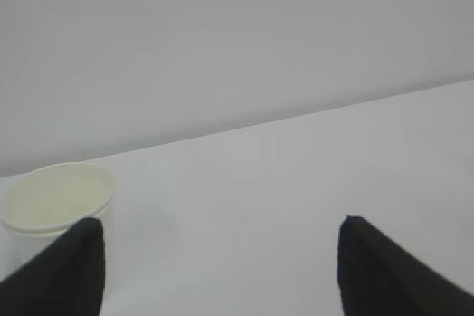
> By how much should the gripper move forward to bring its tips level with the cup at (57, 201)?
17 centimeters forward.
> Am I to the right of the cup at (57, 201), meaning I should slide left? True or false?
True
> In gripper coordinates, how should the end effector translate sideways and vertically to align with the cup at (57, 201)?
11 centimeters left, then 8 centimeters down.
